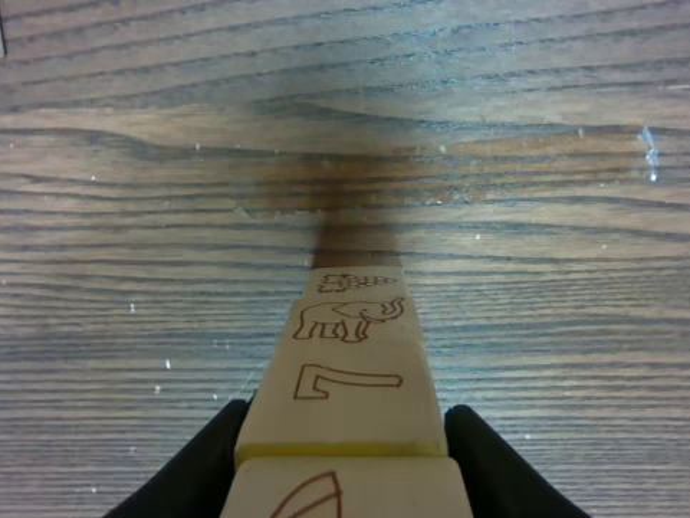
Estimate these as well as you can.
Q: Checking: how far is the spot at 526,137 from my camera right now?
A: Approx. 0.139 m
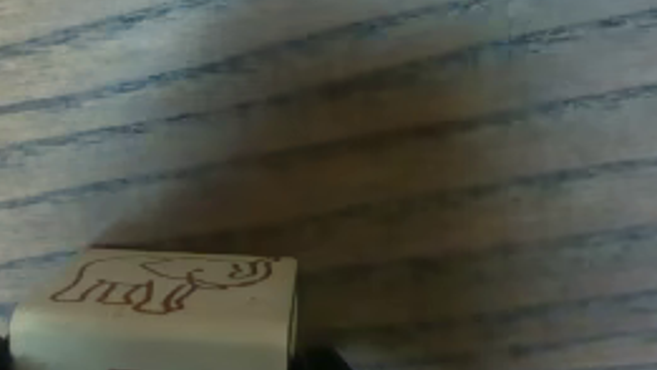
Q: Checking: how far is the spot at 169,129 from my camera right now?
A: Approx. 0.113 m
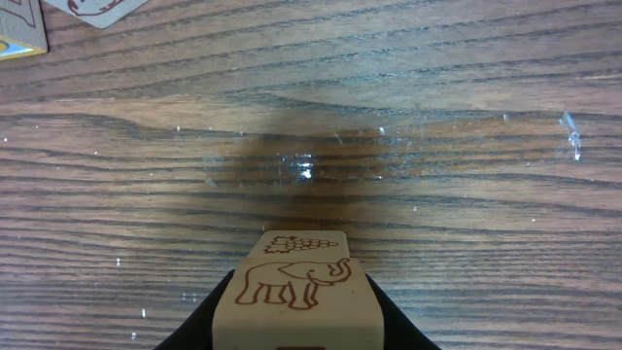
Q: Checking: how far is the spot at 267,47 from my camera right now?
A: Approx. 0.112 m
